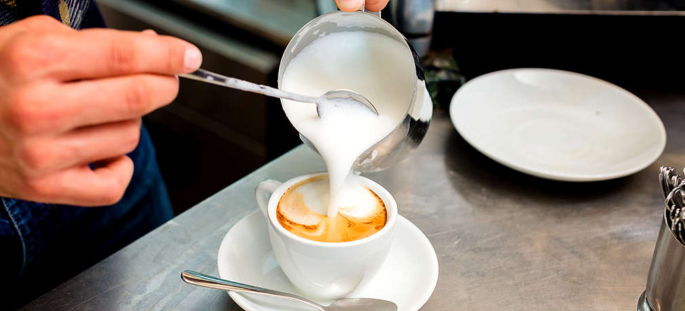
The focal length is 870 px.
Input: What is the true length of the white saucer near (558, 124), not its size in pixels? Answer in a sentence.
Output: I'd guess 17.8 centimeters.
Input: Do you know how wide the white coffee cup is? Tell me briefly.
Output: 7.7 centimeters, roughly.
